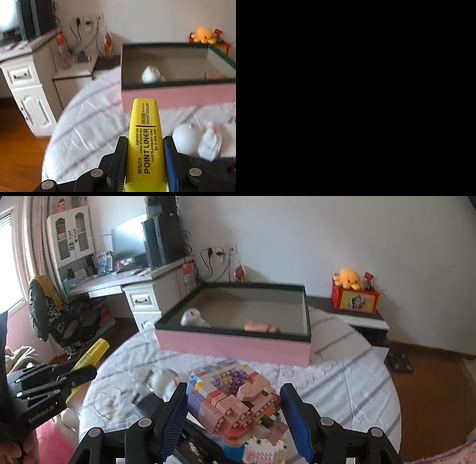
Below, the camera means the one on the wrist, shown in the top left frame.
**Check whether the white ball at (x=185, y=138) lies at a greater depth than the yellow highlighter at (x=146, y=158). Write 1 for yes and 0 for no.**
1

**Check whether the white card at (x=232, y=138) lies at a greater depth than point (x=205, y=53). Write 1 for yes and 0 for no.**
0

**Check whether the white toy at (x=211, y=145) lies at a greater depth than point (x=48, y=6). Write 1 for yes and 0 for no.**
0

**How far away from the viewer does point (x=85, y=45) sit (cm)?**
The camera is 134.4cm from point (x=85, y=45).

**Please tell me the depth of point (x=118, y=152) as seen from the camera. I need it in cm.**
It's roughly 9.6cm from the lens.

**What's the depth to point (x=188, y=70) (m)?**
I'd estimate 0.407m.

